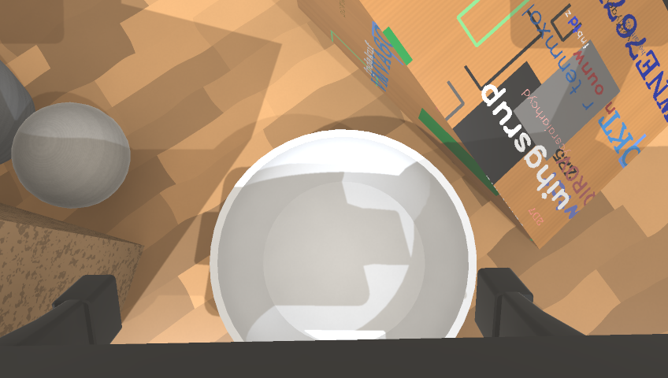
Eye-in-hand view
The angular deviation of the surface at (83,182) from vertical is 33°.
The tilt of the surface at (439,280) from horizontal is 57°.
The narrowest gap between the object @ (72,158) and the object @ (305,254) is 45 mm.
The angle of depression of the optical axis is 79°.
